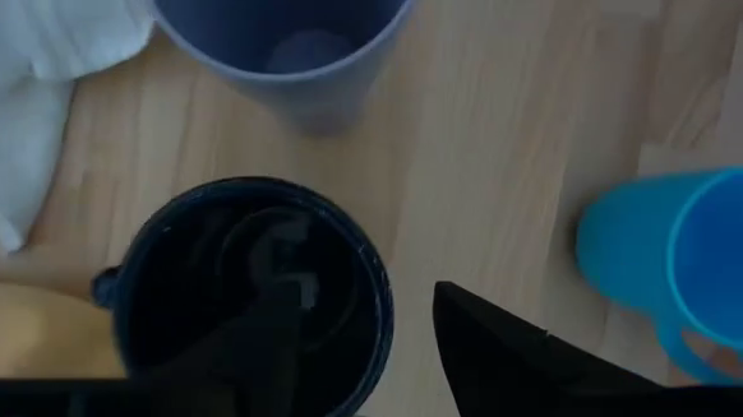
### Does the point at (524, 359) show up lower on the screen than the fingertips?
yes

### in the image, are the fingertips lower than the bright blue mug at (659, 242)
yes

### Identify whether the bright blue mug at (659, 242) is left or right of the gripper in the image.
right

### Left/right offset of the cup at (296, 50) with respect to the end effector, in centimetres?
left 3.4

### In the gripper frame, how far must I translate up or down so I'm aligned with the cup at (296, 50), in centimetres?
up 7.3

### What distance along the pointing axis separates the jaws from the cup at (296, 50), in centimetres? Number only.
16.3

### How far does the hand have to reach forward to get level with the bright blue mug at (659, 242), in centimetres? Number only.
8.8

